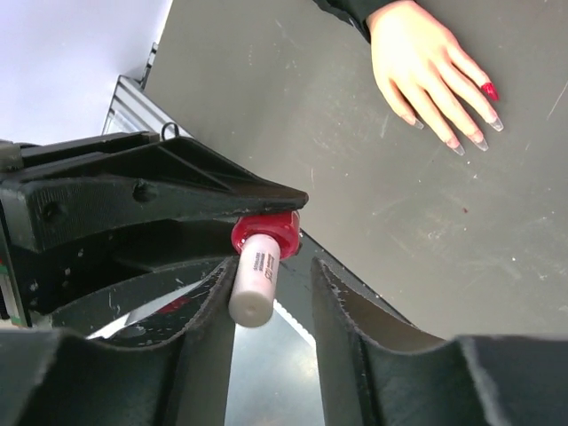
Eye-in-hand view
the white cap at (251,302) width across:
1.4 centimeters
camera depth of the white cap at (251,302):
11.4 centimeters
